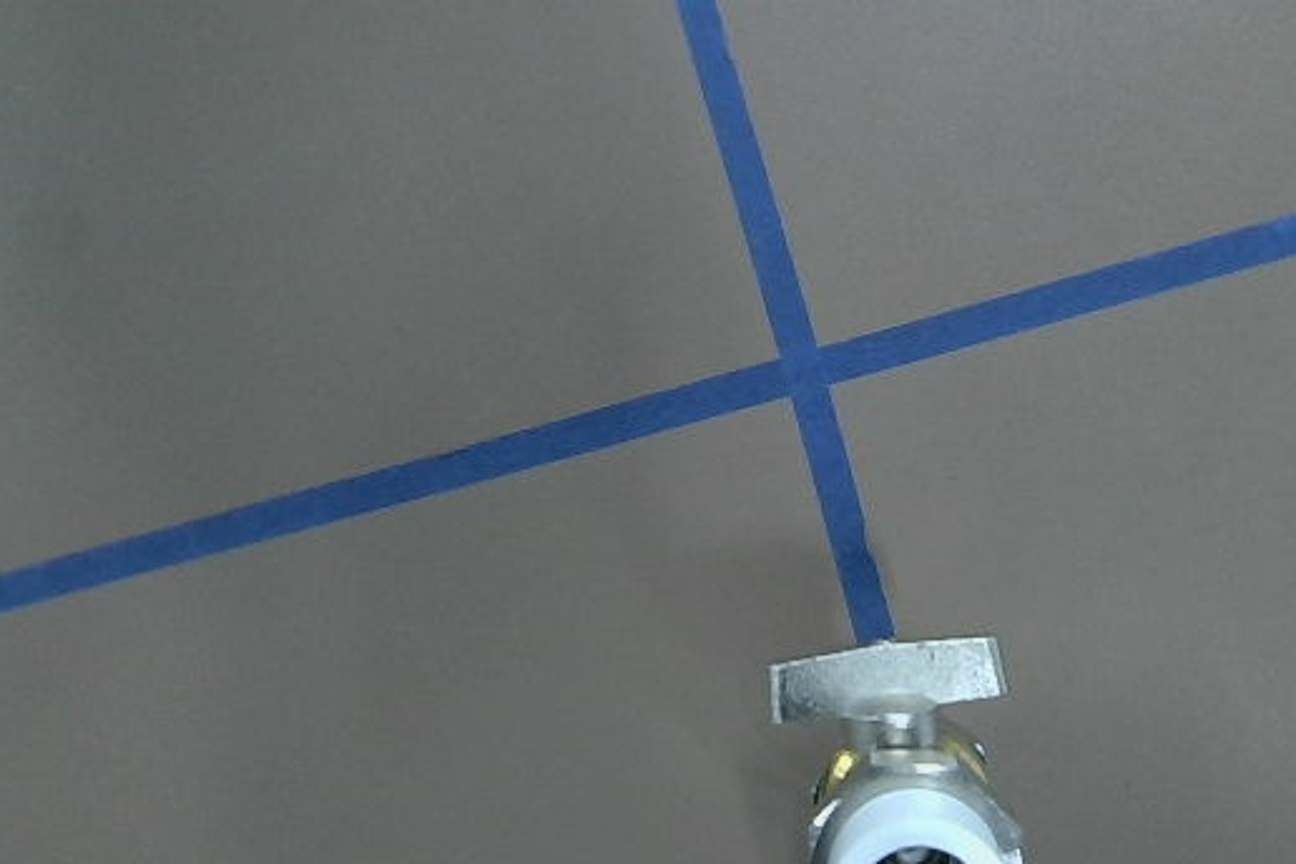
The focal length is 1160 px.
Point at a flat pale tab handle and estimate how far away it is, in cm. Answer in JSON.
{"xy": [885, 681], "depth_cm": 23.8}
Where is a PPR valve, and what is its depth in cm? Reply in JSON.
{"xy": [910, 825], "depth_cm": 20.0}
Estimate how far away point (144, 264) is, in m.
0.308
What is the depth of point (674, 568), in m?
0.298
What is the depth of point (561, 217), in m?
0.301
